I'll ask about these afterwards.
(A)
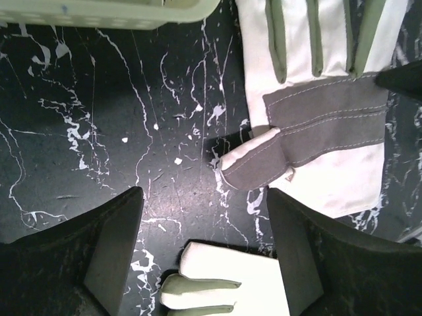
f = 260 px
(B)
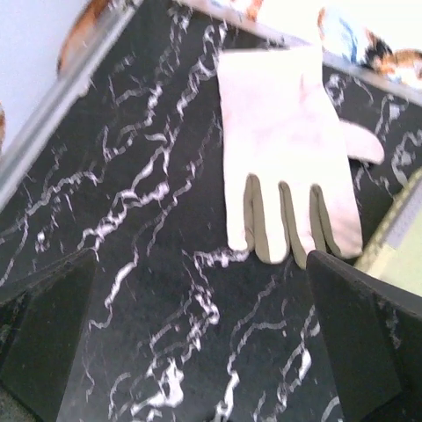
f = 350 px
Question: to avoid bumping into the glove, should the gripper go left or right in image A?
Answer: left

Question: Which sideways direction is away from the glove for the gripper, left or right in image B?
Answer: left

